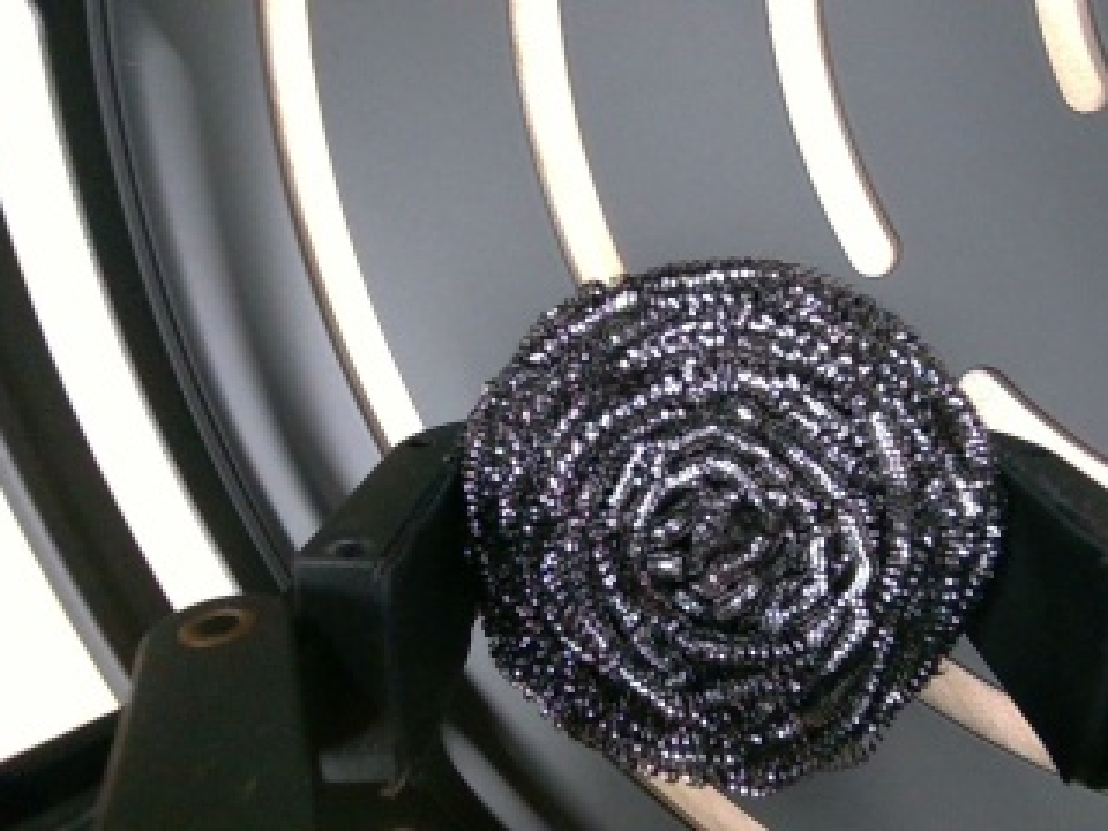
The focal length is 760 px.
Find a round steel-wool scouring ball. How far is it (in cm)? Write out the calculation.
Location: (728, 472)
Opposite edges: (559, 726), (880, 309)
Size in pixels = sqrt((880 - 559)**2 + (726 - 309)**2) = 526 px
Real size ~ 5.1 cm
Depth = focal length * real size / size in pixels = 760 * 5.1 / 526 = 7.4 cm
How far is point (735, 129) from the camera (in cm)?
11.9
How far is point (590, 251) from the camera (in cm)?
12.2
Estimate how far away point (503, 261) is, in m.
0.12
